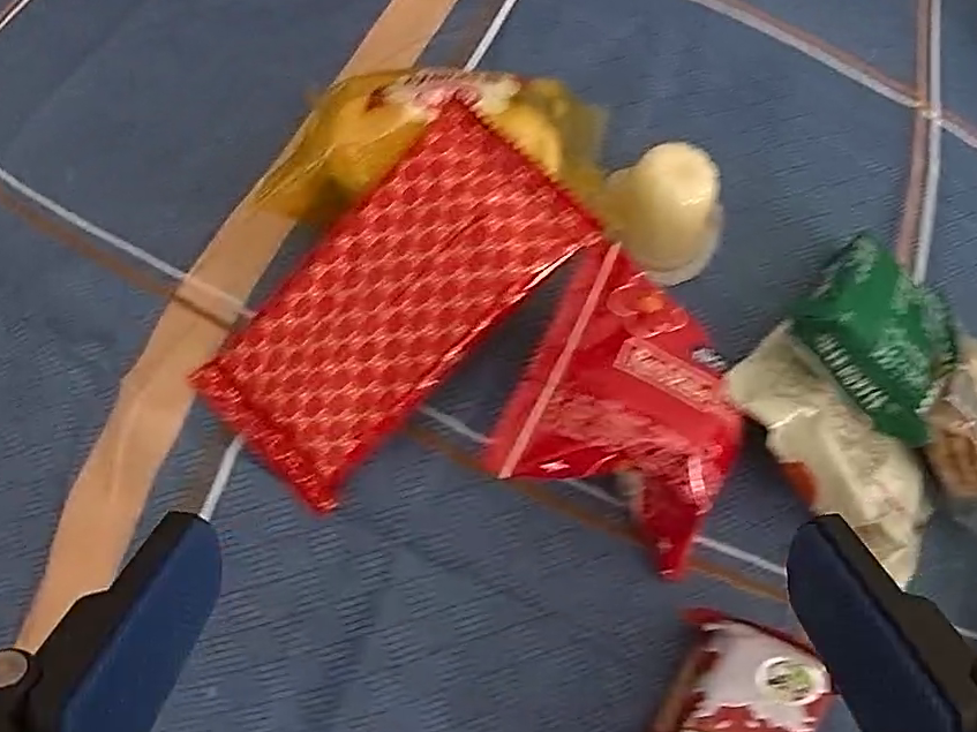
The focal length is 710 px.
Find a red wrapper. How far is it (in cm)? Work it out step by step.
Pixel: (623, 417)
Opposite edges: (536, 349), (730, 465)
Size in pixels = √((730 - 536)² + (465 - 349)²) = 226 px
True size ≈ 6.0 cm
Distance from the camera = focal length · true size / size in pixels = 710 · 6.0 / 226 = 18.8 cm
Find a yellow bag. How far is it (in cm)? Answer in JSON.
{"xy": [360, 129], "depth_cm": 20.8}
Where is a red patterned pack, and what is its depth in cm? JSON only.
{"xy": [392, 315], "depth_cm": 19.9}
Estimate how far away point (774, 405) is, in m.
0.190
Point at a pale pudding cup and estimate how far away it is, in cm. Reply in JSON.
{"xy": [670, 205], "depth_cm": 21.7}
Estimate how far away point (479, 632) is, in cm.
19.2
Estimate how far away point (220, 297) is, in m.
0.222
